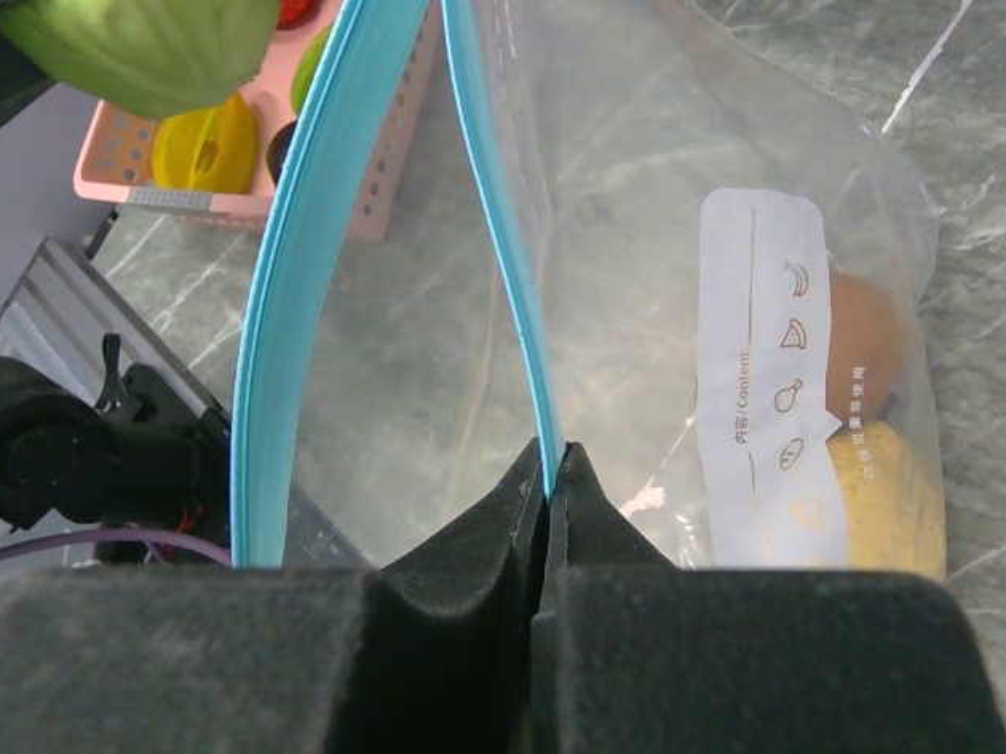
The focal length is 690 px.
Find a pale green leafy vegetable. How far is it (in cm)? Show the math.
Pixel: (158, 47)
Endpoints: (24, 53), (264, 53)
Span in the image = 264 - 24 = 240 px
True span ≈ 8.5 cm
Depth = focal length · true span / span in the image = 690 · 8.5 / 240 = 24.4 cm
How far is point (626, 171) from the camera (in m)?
0.382
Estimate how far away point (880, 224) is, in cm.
31.7
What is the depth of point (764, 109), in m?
0.358
